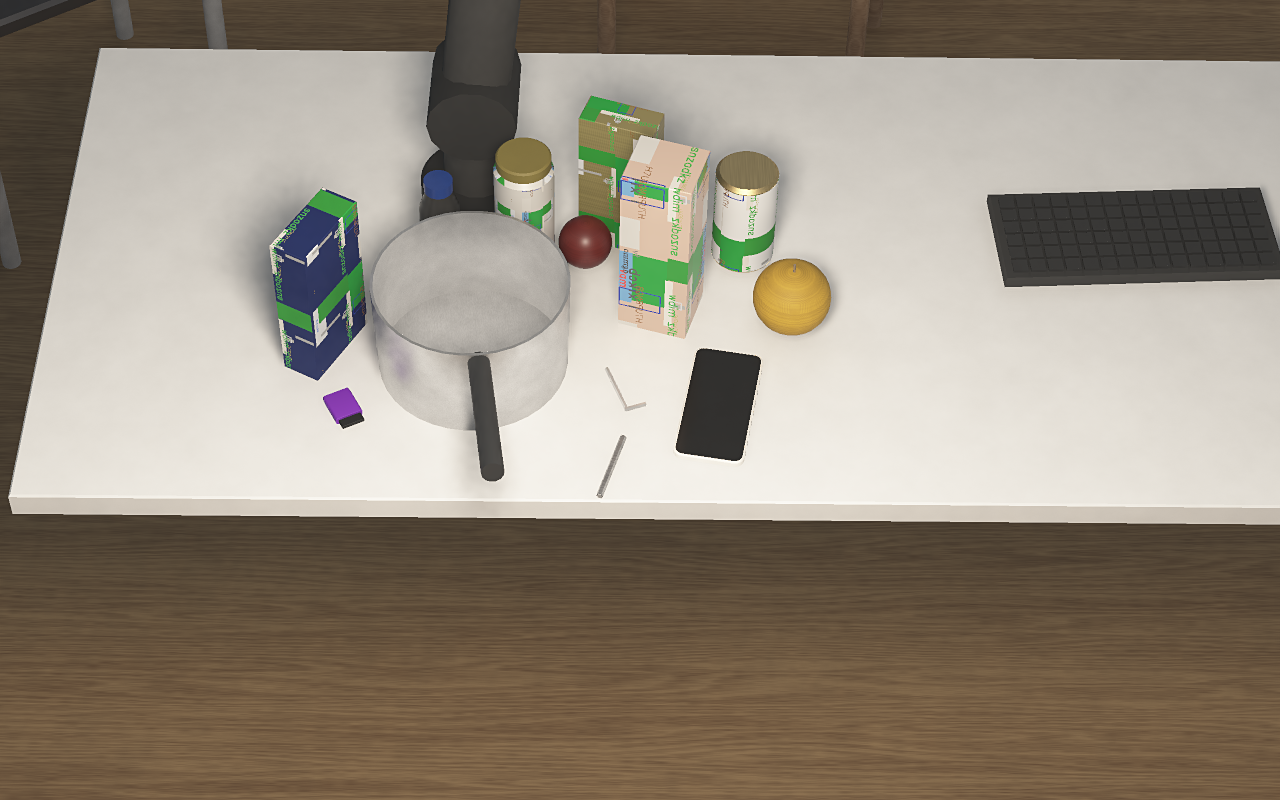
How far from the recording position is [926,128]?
9.443ft

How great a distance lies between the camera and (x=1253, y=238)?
2751 millimetres

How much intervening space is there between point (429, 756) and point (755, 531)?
57.4 centimetres

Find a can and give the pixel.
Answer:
(744,211)

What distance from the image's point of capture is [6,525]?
139.78 inches

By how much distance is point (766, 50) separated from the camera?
13.903 feet

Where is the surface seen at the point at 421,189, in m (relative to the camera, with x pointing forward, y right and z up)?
(2.768, -0.236, 0.227)

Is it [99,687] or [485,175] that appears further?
[99,687]

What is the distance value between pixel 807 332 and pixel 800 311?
0.137 feet

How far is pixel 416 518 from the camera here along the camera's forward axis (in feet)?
11.72

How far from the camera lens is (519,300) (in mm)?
2685

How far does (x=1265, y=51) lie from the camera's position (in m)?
4.26

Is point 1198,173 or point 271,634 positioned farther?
point 271,634

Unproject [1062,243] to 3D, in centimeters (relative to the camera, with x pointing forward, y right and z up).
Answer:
(273.8, 45.1, 16.7)

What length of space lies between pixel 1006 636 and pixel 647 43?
129.5cm

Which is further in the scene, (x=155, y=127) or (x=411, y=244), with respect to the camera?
(x=155, y=127)

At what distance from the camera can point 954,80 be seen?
2.93 metres

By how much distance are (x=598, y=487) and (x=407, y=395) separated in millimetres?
216
